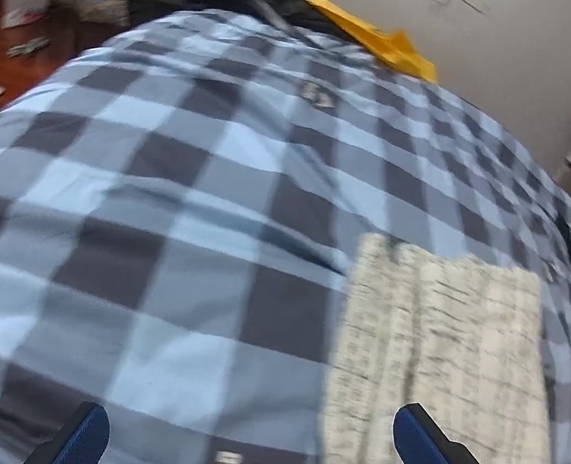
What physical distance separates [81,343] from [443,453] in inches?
9.17

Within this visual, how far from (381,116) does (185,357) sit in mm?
562

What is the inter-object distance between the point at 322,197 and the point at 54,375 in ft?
1.067

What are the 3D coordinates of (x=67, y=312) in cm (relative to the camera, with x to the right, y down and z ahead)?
(-16.2, 5.3, 21.0)

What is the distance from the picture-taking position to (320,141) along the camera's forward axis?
1.547ft

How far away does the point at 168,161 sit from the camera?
13.43 inches

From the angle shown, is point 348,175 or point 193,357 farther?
point 348,175

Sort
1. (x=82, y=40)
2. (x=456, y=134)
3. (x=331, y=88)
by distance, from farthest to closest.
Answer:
(x=82, y=40) > (x=456, y=134) > (x=331, y=88)

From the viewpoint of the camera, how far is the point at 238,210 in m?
0.332

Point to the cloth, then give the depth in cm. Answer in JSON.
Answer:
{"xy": [440, 363], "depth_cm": 27.5}

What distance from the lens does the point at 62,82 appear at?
37.6 centimetres

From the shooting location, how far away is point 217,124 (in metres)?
0.411

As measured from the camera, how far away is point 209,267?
0.927ft

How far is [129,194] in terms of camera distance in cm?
29.8

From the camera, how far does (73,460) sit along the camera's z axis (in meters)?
0.063

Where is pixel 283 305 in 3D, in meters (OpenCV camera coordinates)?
(-0.002, 0.063, 0.288)

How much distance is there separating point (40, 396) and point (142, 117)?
32.6cm

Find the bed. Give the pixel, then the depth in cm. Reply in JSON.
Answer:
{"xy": [135, 252], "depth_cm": 26.4}

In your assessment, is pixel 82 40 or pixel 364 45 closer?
pixel 364 45
